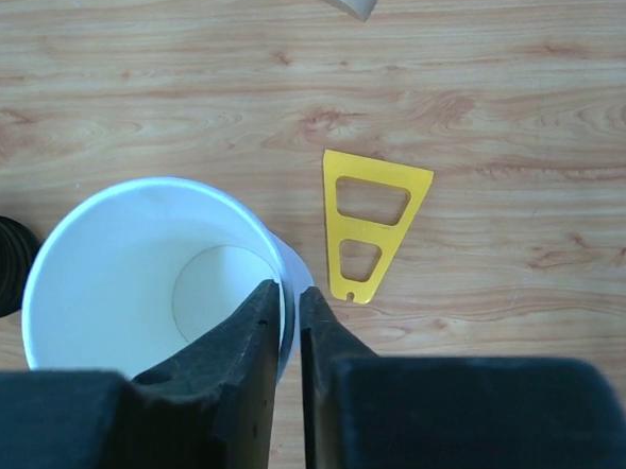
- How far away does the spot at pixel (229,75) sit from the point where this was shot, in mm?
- 424 millimeters.
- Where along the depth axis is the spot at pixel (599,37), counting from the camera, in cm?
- 41.4 centimeters.
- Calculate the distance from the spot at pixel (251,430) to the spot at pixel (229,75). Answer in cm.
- 38.3 centimeters.
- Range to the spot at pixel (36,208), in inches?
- 16.5 inches.
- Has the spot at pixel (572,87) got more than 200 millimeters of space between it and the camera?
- Yes.
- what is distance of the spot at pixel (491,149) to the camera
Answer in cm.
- 40.9 centimeters.
